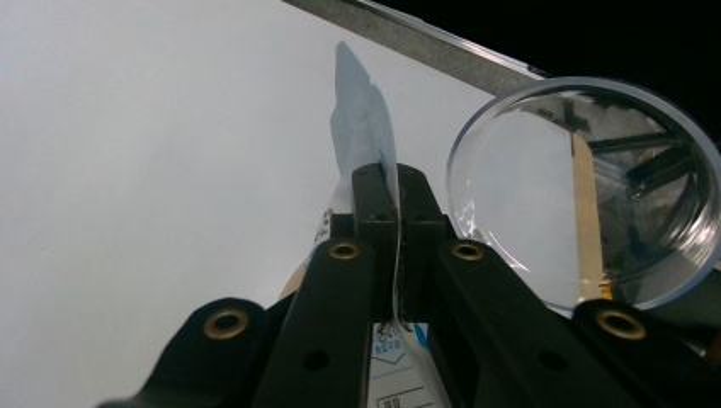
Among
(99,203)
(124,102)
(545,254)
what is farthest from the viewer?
(545,254)

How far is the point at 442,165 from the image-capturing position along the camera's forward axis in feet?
1.026

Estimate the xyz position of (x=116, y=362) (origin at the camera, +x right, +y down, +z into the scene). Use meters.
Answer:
(-0.124, 0.082, 0.187)

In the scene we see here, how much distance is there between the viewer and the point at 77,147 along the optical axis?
0.755ft

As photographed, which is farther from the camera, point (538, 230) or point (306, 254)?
point (538, 230)

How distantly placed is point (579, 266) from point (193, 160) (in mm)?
319

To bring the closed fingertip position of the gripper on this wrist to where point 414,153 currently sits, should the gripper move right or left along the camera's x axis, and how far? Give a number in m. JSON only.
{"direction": "right", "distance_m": 0.036}

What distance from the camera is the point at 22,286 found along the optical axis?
191 mm

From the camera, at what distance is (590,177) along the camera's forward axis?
36.9 cm

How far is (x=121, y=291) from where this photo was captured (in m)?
0.202

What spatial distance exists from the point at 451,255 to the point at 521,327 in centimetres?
2.2

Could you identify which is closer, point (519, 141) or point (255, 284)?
point (255, 284)

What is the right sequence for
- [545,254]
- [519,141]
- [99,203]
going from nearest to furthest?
[99,203] → [545,254] → [519,141]

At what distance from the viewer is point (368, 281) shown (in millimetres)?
70

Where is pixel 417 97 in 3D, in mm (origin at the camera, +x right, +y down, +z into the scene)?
(54, -97, 338)

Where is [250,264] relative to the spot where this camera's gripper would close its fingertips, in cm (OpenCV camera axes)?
(-7.8, 3.1, 11.6)

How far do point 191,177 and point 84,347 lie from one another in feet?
0.363

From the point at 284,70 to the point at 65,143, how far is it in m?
0.162

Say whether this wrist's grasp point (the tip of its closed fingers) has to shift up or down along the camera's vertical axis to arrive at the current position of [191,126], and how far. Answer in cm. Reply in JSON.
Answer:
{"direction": "up", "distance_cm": 6.1}

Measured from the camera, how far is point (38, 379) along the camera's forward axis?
176 millimetres

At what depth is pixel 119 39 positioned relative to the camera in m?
0.274

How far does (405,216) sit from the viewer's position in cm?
9.1

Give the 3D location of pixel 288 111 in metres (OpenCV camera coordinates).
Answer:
(-0.055, -0.072, 0.289)

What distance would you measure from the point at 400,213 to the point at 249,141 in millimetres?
202

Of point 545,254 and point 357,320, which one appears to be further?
point 545,254

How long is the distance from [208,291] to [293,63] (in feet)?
0.653

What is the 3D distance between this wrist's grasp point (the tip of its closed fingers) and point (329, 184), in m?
0.163
